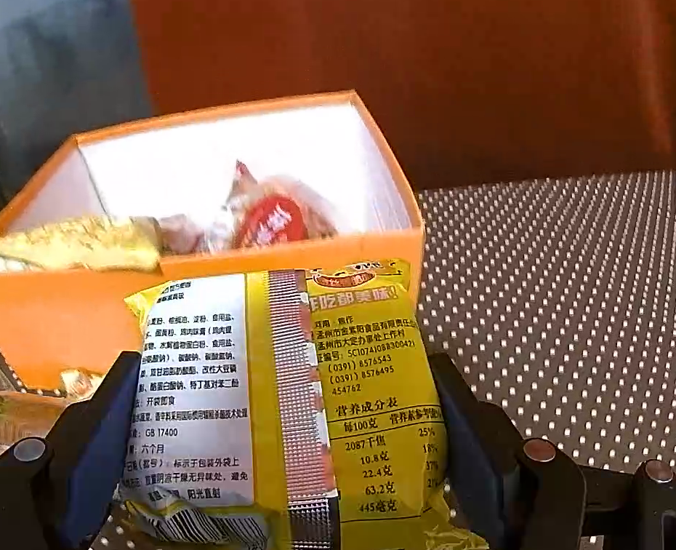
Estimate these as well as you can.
Q1. Distance of the spot at <221, 467> from the lens (centimetres)?
A1. 8

Q2. how about the spot at <235, 150>, is it farther than 60 cm from the camera
(yes/no)
A2. No

Q3. Distance from camera: which is greater, the spot at <287, 476> or the spot at <22, 209>?
A3. spot at <22, 209>

Q4. which is nearer, the spot at <347, 465> or the spot at <327, 137>
A4. spot at <347, 465>

